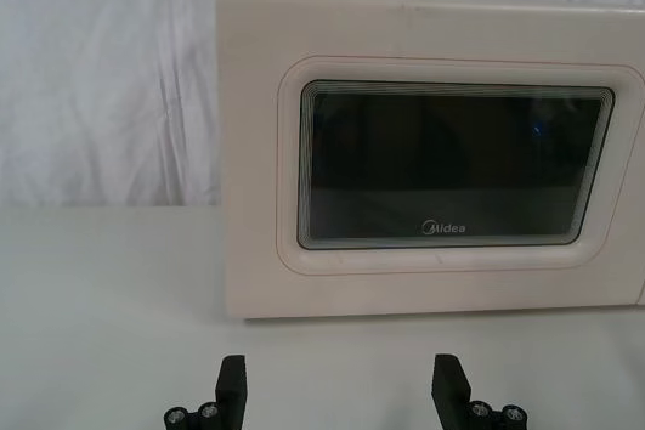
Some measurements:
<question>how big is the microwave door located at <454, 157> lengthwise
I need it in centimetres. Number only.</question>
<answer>22.9</answer>
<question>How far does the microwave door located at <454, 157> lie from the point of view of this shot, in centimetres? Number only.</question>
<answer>35.3</answer>
